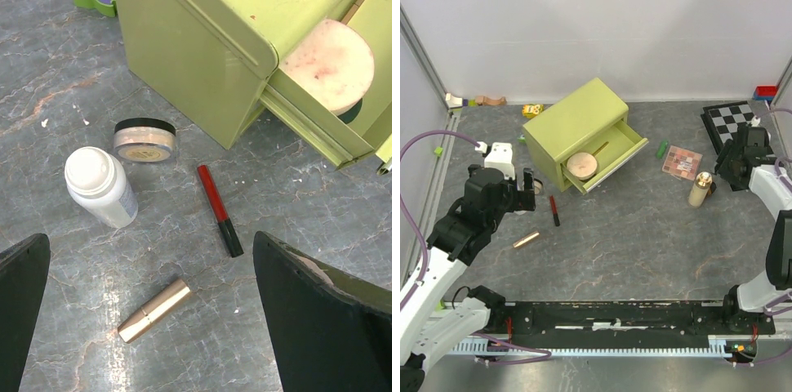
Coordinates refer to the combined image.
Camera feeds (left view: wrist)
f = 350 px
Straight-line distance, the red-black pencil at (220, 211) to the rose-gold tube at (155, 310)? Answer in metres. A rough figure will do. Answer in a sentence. The distance of the red-black pencil at (220, 211) from the rose-gold tube at (155, 310) is about 0.12 metres.
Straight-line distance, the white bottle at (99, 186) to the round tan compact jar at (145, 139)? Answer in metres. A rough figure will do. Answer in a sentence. The distance of the white bottle at (99, 186) from the round tan compact jar at (145, 139) is about 0.11 metres.
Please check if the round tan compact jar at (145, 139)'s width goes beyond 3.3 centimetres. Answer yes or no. yes
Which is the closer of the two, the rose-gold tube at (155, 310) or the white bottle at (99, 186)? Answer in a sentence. Between the white bottle at (99, 186) and the rose-gold tube at (155, 310), the nearer to the camera turns out to be the white bottle.
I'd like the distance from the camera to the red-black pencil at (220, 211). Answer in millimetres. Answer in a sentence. The red-black pencil at (220, 211) lies at roughly 360 millimetres from the camera.
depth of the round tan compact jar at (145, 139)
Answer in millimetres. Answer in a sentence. The round tan compact jar at (145, 139) sits 326 millimetres from the camera.
